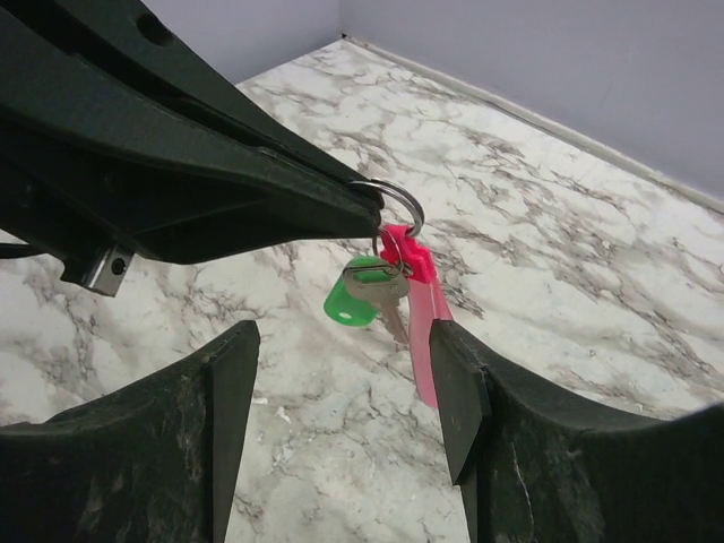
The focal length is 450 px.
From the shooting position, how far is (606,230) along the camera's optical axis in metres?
0.515

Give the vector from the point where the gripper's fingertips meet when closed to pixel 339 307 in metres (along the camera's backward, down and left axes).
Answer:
(-0.025, -0.005, 0.003)

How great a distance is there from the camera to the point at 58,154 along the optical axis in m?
0.116

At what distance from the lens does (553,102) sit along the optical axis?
2.131 ft

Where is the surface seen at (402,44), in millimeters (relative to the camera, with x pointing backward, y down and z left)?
(-787, -407, -68)

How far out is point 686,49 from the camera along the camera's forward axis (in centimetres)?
50.5

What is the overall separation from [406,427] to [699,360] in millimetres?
283

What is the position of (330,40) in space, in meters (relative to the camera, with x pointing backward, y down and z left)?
(-0.859, -0.453, 0.064)

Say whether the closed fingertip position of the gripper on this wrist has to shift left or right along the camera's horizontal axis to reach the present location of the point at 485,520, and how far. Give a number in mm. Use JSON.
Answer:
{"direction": "right", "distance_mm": 31}

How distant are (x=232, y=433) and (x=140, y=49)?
10.2 cm

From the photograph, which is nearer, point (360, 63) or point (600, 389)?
point (600, 389)

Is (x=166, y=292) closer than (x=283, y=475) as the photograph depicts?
No

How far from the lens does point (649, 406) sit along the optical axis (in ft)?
1.249

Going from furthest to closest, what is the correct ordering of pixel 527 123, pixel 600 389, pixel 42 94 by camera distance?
pixel 527 123 > pixel 600 389 > pixel 42 94

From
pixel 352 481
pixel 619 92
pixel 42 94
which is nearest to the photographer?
pixel 42 94

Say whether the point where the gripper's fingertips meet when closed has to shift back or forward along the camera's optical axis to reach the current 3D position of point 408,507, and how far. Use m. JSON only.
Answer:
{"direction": "forward", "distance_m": 0.183}

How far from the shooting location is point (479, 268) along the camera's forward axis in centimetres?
47.7

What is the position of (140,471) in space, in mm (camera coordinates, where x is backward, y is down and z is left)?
(-69, 31, 35)

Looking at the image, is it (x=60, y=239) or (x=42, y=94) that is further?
(x=60, y=239)

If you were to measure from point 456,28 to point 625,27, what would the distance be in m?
0.251

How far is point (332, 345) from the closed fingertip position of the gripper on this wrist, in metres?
0.274

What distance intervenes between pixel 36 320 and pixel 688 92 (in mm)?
763

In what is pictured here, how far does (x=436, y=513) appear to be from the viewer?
32.9 centimetres

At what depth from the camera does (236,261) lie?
0.482m

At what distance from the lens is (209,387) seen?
100mm

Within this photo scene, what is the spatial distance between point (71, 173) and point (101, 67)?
0.096ft

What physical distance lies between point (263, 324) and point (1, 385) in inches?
9.21
